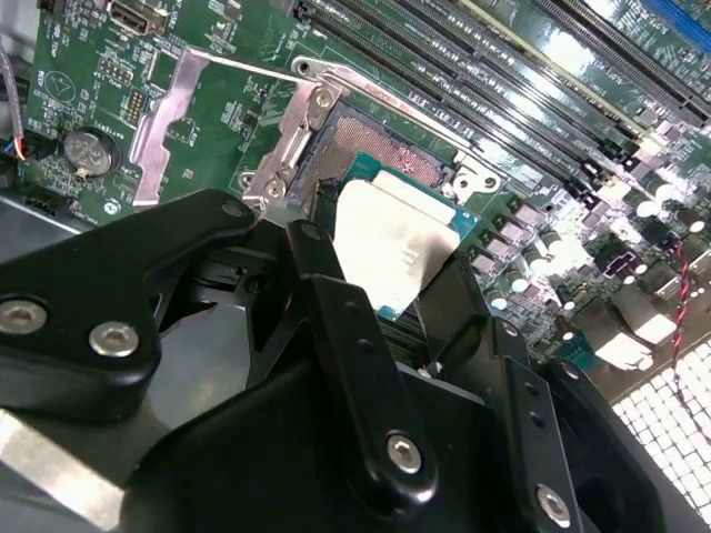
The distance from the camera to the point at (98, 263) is 7 cm.
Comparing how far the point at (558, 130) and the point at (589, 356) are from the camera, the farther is the point at (589, 356).
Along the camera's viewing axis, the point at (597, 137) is 18 cm out.
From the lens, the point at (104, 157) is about 19 cm away.
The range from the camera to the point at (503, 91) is 17 cm.
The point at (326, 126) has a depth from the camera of 18 cm.
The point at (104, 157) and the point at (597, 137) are 21 cm apart.
